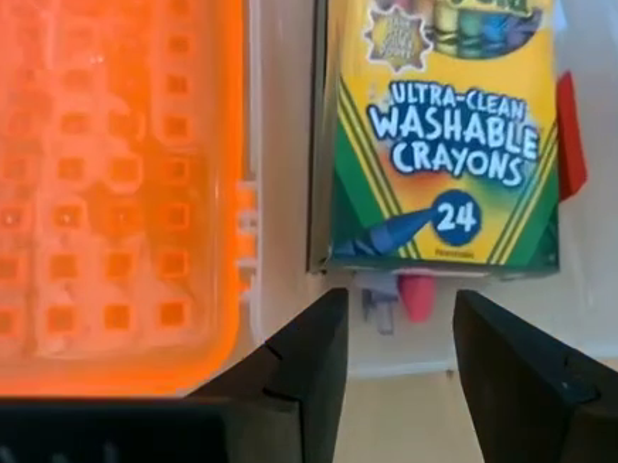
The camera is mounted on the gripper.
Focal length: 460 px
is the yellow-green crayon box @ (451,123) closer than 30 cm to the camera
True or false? True.
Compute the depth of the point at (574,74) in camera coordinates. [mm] 191 mm.
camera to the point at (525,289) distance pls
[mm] 168 mm.
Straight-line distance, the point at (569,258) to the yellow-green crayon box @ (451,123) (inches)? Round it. 3 in.
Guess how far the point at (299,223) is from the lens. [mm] 165 mm.
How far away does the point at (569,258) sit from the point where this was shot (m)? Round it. 0.17 m.
